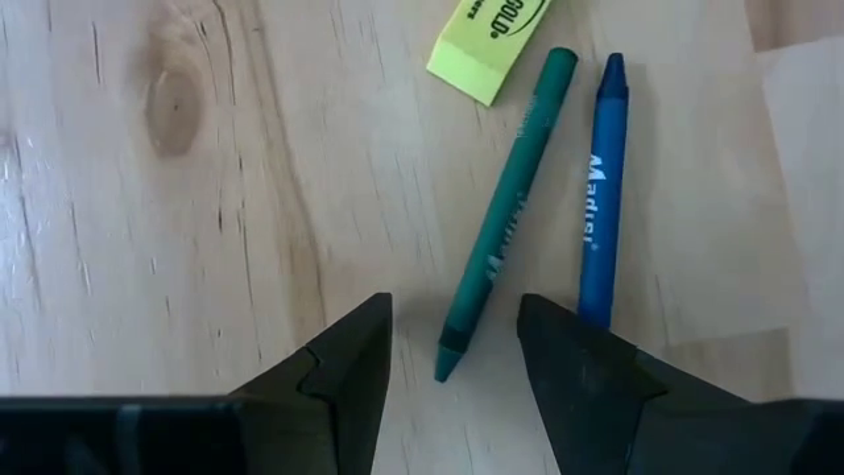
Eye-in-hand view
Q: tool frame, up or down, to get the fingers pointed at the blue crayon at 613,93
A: up
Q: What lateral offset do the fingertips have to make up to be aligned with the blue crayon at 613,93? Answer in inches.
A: right by 1.4 inches
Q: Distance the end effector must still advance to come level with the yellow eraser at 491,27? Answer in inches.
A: 0.9 inches
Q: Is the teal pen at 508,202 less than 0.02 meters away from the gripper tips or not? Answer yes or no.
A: no
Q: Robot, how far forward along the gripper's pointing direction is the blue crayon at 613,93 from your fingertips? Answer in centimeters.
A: 1.2 centimeters
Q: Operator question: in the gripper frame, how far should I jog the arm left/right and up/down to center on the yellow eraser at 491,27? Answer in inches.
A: right by 0.3 inches, up by 2.7 inches
